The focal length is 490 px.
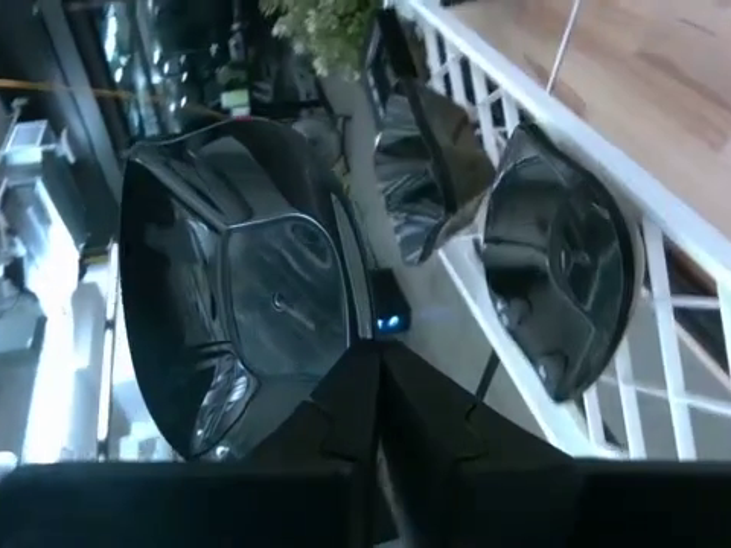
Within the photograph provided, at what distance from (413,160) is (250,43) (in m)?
3.95

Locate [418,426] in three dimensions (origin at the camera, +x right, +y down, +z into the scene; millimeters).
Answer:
(8, 23, 73)

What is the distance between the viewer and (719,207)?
315 mm

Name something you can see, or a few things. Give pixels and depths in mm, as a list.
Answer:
- glossy plate [248, 289]: 146 mm

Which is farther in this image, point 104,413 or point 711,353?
point 104,413

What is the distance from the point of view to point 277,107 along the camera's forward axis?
401.4 cm

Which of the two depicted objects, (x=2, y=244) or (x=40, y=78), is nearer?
(x=2, y=244)

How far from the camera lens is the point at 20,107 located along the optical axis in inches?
148.02

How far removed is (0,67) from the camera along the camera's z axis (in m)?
3.58

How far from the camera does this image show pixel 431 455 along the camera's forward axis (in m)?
0.07

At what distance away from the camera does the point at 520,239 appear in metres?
0.21

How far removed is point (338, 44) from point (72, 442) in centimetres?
371.6

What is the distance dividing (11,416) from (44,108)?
242.1cm

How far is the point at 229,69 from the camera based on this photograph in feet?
12.55

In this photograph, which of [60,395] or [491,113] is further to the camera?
[60,395]

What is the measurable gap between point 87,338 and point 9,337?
2.205 feet

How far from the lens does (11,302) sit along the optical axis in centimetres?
322.7

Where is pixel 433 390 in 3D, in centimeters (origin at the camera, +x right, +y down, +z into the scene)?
(1.1, 1.9, 8.0)
